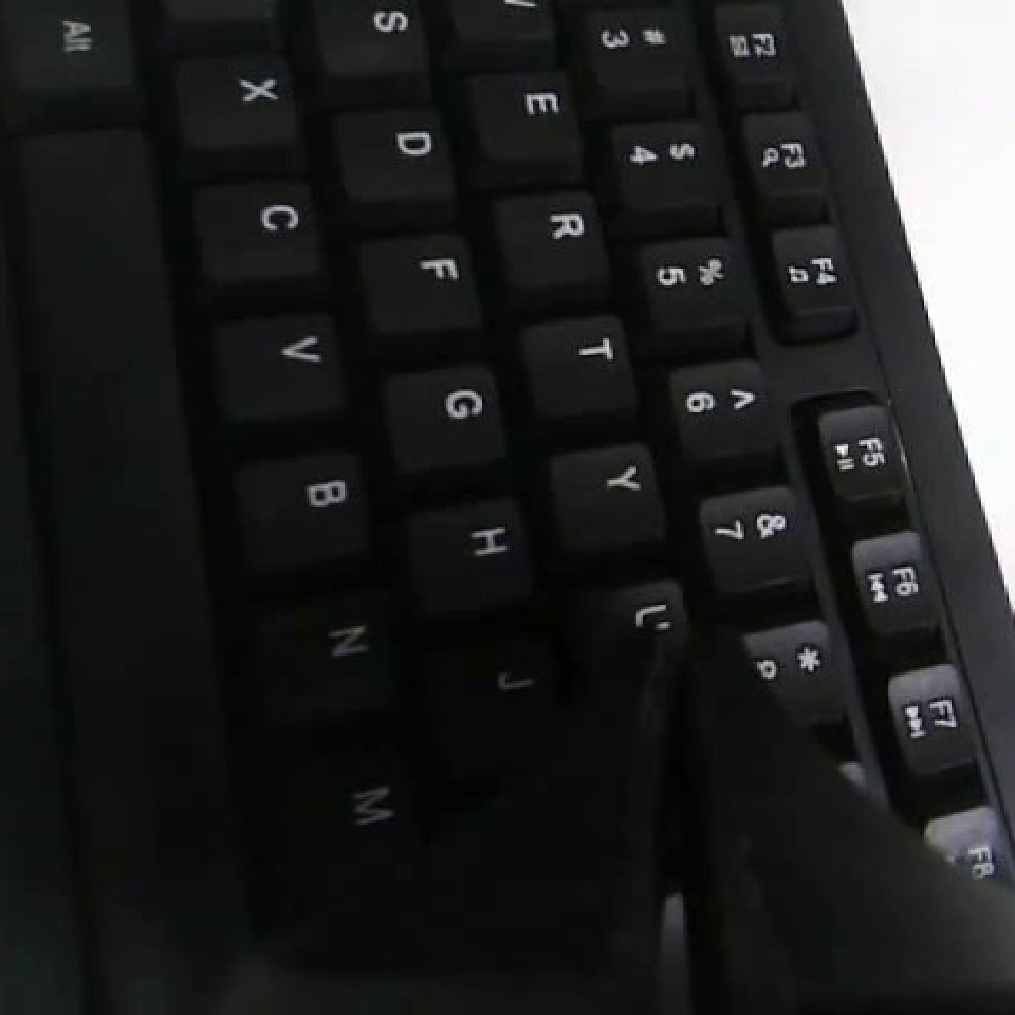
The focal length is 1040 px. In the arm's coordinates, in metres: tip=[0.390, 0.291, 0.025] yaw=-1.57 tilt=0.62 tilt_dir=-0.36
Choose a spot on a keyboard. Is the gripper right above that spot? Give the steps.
Keyboard: pixel (415, 381)
Going straight down, the gripper lands at: (645, 751)
Error right in the image ≈ -0.032 m
Error up in the image ≈ 0.047 m
Image right, in the arm's axes = (cos(yaw), sin(yaw)) = (cos(-1.57), sin(-1.57)) = (0.001, -1.000)
Image up, in the arm's axes = (-sin(yaw), cos(yaw)) = (1.000, 0.001)
Move = error right × image right + error up × image up = -0.032 × (0.001, -1.000) + 0.047 × (1.000, 0.001) = (0.047, 0.032) m
New position = tip + move = (0.390, 0.291) + (0.047, 0.032) = (0.437, 0.323) m
Distance to move = √(0.047² + 0.032²) = 0.057 m
Lined up (within 0.02 m)? 0.057 ≥ 0.02, so no
